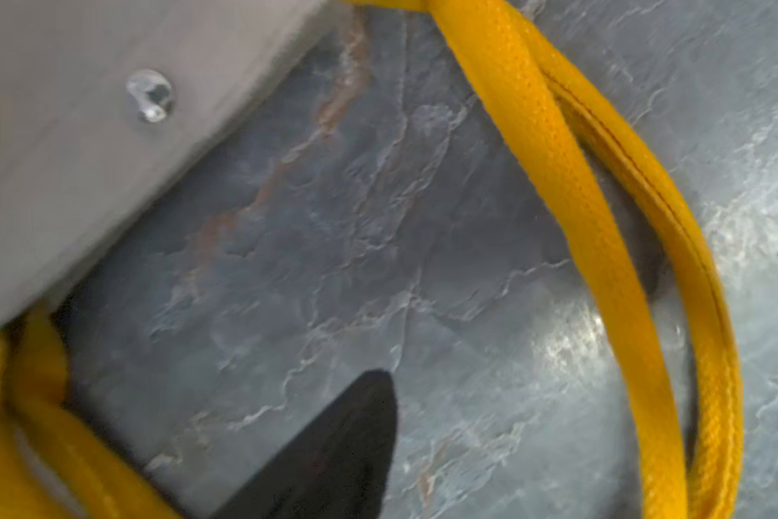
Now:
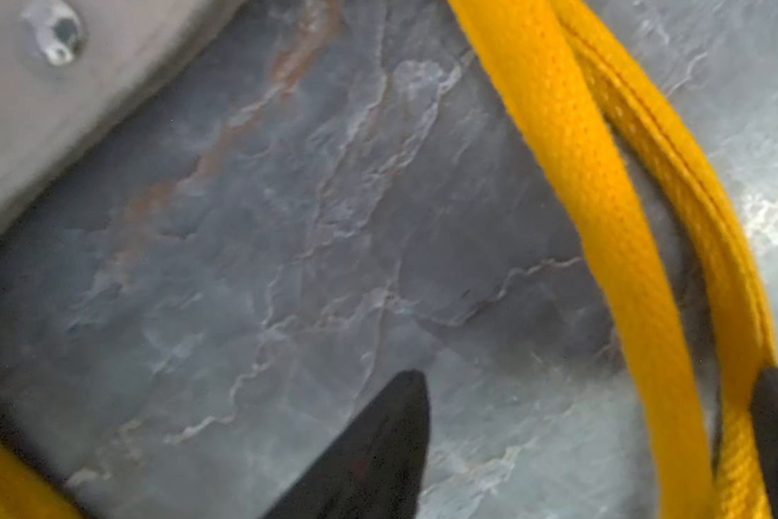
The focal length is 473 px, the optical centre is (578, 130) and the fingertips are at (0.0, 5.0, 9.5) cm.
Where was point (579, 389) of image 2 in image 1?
[572, 370]
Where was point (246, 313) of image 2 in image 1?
[295, 317]
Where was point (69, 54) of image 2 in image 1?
[163, 113]
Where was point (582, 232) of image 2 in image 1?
[567, 234]
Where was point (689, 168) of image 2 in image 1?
[649, 182]
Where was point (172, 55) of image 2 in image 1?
[241, 110]
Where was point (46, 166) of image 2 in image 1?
[140, 202]
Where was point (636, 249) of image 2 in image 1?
[608, 244]
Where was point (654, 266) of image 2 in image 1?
[623, 258]
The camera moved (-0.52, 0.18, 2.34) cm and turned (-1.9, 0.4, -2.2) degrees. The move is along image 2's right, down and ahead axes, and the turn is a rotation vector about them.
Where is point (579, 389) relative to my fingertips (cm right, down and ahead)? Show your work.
Match in image 1: (572, 370)
Lens distortion: small
Corrected for the turn = (572, 370) rotated by (1.9, -0.4, 2.2) degrees = (560, 350)
Parallax in y = 350 - 389 = -39 px
Pixels from centre = 350 - 130 = 220 px
Depth = (focal length · move down - pixels from centre · move ahead) / parallax = (473 · 0.18 - 220 · 2.34) / (-39) = (85.14 - 514.8) / (-39) = -429.66 / (-39) = 11.0 cm
Right of the camera ≈ 0.0 cm
Down from the camera ≈ 5.6 cm
Offset = (right, down, depth) - fingertips = (0.0, 5.6, 11.0) - (0.0, 5.0, 9.5) = (0.0, 0.6, 1.5) cm
Between the fingers? maybe
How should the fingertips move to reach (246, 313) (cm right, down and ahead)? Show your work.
Match in image 1: (295, 317)
Lens distortion: small
Corrected for the turn = (295, 317) rotated by (1.9, -0.4, 2.2) degrees = (287, 289)
Parallax in x = 287 - 246 = 41 px
Pixels from centre = 287 - 578 = -291 px
Depth = (focal length · move right - pixels from centre · move ahead) / parallax = (473 · (-0.52) - (-291) · 2.34) / 41 = (-245.96 - (-680.94)) / 41 = 434.98 / 41 = 10.6 cm
Right of the camera ≈ -7.5 cm
Down from the camera ≈ 3.8 cm
Offset = (right, down, depth) - fingertips = (-7.5, 3.8, 10.6) - (0.0, 5.0, 9.5) = (-7.5, -1.2, 1.1) cm
Between the fingers? no
